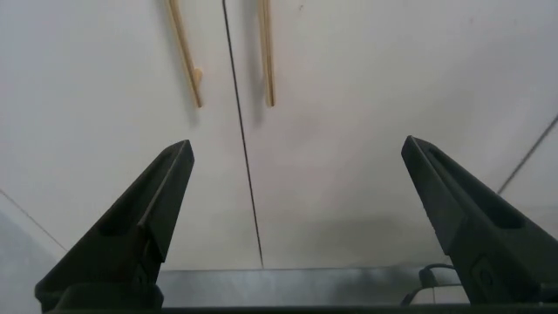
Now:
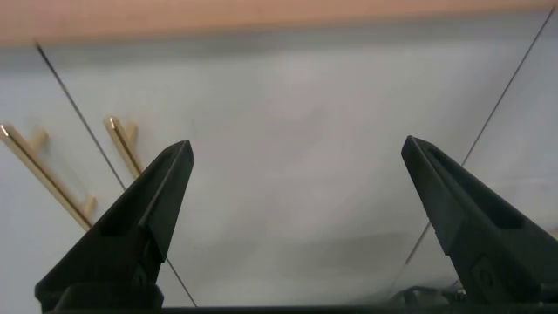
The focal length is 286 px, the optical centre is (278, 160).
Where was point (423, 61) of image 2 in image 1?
out of view
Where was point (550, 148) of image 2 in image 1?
out of view
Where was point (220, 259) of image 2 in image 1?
[314, 140]
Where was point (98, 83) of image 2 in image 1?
out of view
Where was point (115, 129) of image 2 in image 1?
out of view
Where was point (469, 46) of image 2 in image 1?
out of view
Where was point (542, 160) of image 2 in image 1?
out of view
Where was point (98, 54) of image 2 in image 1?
out of view
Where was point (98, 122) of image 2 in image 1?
out of view
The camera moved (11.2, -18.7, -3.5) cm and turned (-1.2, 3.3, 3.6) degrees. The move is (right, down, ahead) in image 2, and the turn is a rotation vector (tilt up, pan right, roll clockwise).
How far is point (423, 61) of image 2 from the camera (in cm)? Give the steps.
Match in image 1: out of view, so can't triangulate
Depth by eye ≈ 23.9 cm
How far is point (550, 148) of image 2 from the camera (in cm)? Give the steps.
Match in image 1: out of view, so can't triangulate
Depth by eye ≈ 32.6 cm
